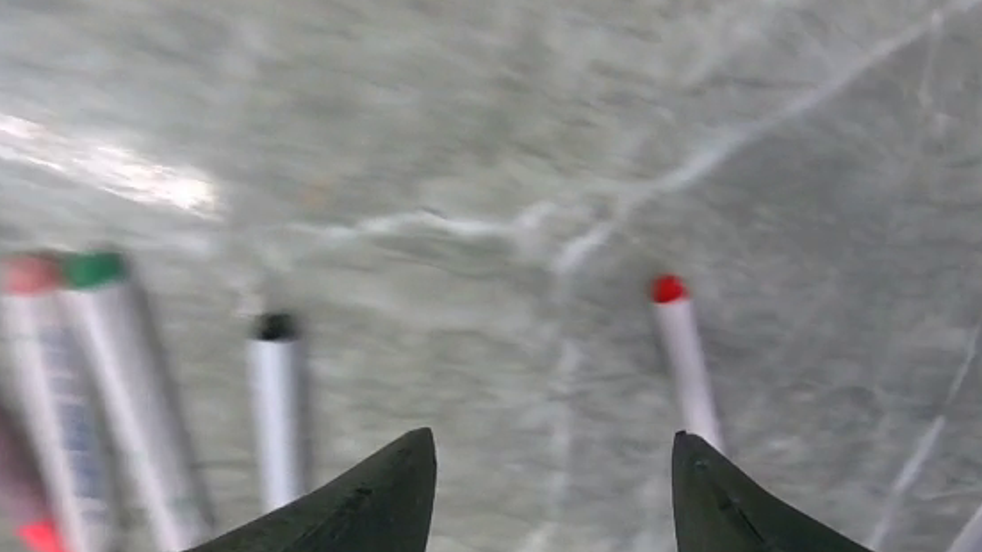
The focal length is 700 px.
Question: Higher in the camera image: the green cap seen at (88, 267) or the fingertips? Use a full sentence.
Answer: In the camera image, the green cap seen at (88, 267) appears higher than the fingertips.

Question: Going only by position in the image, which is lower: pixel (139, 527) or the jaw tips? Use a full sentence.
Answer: Pixel (139, 527) is lower in the image.

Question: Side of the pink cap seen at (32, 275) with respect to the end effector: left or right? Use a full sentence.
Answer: Relative to the end effector, the pink cap seen at (32, 275) falls on the left.

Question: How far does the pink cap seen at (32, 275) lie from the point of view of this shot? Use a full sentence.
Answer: Looking through the camera, the pink cap seen at (32, 275) is about 6.9 in away.

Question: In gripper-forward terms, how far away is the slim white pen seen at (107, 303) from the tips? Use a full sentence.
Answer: Depth-wise, along the approach, the slim white pen seen at (107, 303) lies in front of the fingers by 1.7 in.

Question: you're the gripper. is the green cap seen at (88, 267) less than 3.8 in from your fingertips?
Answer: no

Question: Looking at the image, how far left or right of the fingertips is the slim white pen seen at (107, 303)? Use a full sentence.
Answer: With respect to the gripper tips, the lateral displacement of the slim white pen seen at (107, 303) is 4.6 in left.

